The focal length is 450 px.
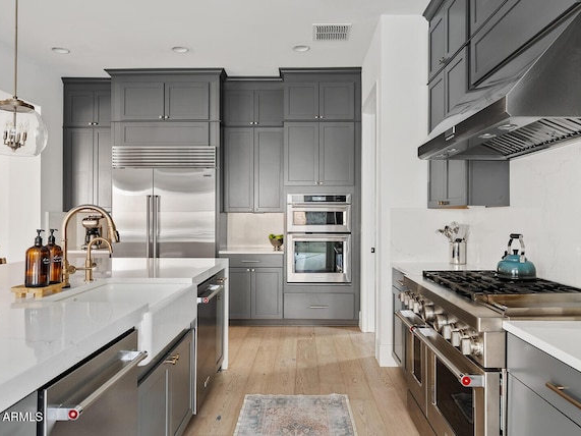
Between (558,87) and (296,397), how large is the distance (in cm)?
240

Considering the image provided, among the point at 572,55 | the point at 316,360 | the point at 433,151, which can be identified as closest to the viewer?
the point at 572,55

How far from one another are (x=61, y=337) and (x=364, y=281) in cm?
395

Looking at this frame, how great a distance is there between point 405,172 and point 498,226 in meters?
0.93

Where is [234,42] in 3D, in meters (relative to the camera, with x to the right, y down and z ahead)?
(-0.53, -1.66, 4.23)

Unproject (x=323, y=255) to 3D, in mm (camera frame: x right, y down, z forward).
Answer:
(363, 413, 4953)

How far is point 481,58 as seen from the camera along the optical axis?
2452 millimetres

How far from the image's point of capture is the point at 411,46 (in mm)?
3661

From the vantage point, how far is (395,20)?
144 inches

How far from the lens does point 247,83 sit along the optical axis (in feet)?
17.1

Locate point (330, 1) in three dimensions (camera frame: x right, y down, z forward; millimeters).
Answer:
(305, -1660, 3418)

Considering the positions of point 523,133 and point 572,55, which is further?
point 523,133

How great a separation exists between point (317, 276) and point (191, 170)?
1.82m

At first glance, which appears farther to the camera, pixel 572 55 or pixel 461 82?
pixel 461 82

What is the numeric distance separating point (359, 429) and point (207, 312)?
113 cm

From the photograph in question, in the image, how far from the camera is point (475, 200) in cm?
281

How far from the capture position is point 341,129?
197 inches

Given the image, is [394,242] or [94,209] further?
[394,242]

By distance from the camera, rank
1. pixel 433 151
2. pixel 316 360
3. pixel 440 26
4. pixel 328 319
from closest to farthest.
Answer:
pixel 433 151, pixel 440 26, pixel 316 360, pixel 328 319

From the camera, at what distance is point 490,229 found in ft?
10.1

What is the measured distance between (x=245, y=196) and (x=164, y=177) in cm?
93

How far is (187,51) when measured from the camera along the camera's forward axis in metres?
4.47

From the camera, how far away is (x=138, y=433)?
64.8 inches
